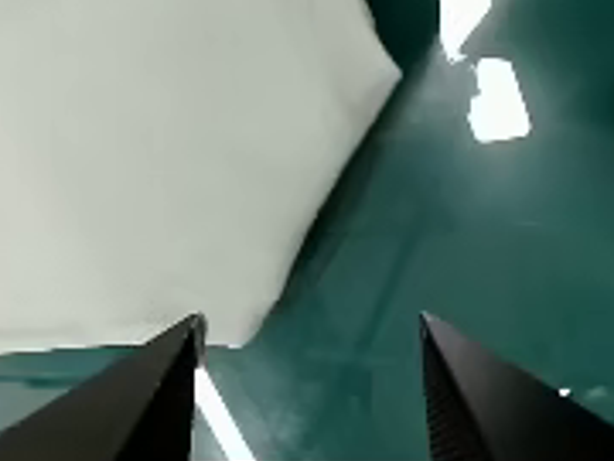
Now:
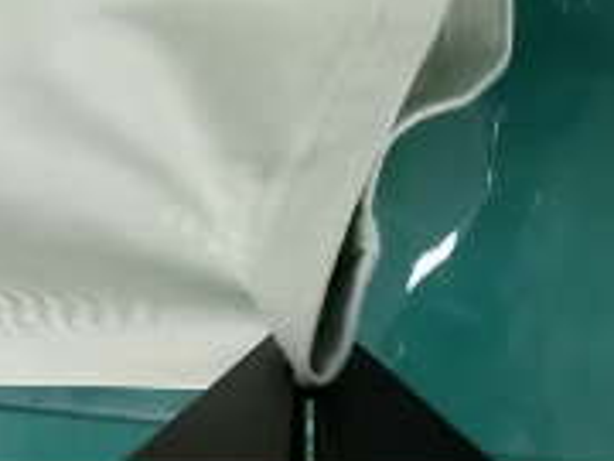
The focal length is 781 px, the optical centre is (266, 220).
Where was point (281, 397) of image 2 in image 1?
on the gripper
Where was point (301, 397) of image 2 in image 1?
on the gripper
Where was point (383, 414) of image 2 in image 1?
on the gripper
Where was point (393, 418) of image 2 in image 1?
on the gripper
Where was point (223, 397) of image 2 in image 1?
on the gripper
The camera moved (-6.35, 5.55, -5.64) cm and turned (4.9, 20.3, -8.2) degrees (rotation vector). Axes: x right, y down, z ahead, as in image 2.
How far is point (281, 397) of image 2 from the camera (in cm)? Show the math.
Match in image 1: it moves with the camera, so can't triangulate
Estimated depth ≈ 12.4 cm
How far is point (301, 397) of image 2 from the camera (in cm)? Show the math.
Match in image 1: it moves with the camera, so can't triangulate
Estimated depth ≈ 12.7 cm
